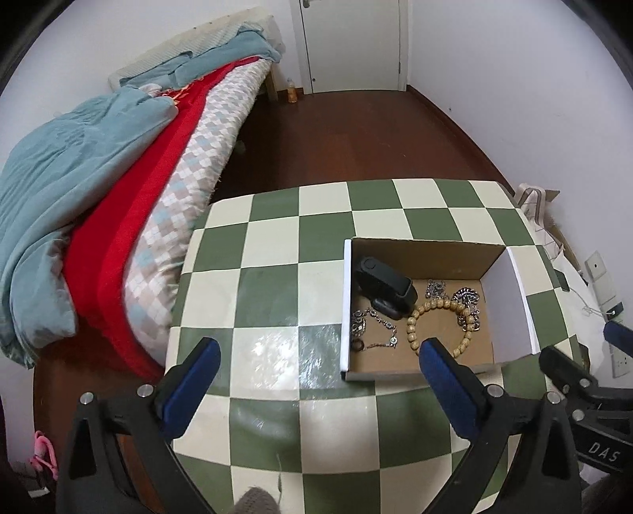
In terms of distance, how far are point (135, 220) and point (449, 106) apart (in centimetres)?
173.6

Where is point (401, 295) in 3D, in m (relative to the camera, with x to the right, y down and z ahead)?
(0.075, 0.025, 0.211)

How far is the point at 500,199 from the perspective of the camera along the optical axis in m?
0.322

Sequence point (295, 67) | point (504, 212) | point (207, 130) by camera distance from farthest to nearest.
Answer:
point (295, 67) → point (207, 130) → point (504, 212)

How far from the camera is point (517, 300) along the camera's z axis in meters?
0.174

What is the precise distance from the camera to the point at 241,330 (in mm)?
252

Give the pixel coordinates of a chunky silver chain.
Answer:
[469, 297]

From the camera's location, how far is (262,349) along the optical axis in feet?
0.786

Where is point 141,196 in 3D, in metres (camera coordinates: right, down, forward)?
(-0.328, -0.134, 0.348)

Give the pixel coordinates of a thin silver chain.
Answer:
(373, 316)

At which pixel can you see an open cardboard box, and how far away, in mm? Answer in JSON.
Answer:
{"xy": [346, 308], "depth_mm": 182}

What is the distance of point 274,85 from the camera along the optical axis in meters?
1.580

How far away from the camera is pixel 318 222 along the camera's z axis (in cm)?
32.2

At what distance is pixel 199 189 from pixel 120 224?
176 millimetres

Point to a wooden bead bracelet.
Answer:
(411, 329)

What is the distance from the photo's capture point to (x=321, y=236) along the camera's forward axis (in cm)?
30.9

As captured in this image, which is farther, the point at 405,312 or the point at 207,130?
the point at 207,130

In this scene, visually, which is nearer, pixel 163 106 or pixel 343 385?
pixel 343 385

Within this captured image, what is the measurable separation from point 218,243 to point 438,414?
1.124 feet

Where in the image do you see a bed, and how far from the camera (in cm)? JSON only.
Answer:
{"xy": [118, 190], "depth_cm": 36.7}

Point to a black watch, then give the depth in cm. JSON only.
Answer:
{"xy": [385, 283], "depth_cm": 21.2}

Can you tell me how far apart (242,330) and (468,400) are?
0.235 m

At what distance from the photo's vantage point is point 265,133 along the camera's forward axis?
134.8 cm
